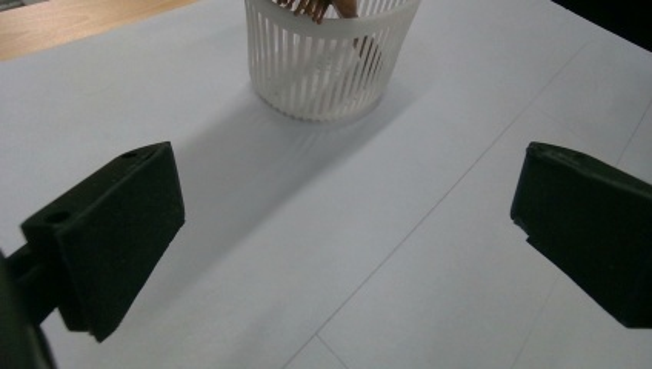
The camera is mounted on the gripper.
* **point 517,243 camera depth:** 9.4 in
* **d(point 303,22, point 229,96):** 4.2 in
* **point 300,257 observed depth:** 8.1 in
* **point 303,22 z-depth:** 7.4 in
